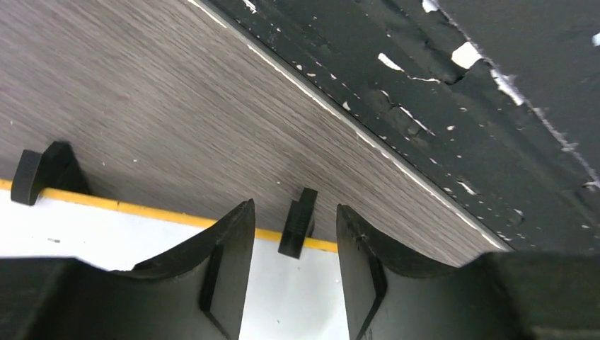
**Question:** Checking: how far is the point at (263, 122) from the point at (58, 47)? Answer in centimeters. Round it.
**Answer:** About 11 cm

**Question:** Camera distance of the point at (410, 135)? Answer in centimeters. Round it.
**Answer:** About 17 cm

**Question:** Could you work out the distance between the point at (362, 57) and the point at (93, 32)? Answer in centimeters. Round it.
**Answer:** About 13 cm

**Question:** dist the point at (410, 135) to the point at (479, 158)? Answer in centimeters. Round it.
**Answer:** About 4 cm

**Question:** Depth of the point at (479, 158) from the viewer? Answer in centimeters. Round it.
**Answer:** About 17 cm

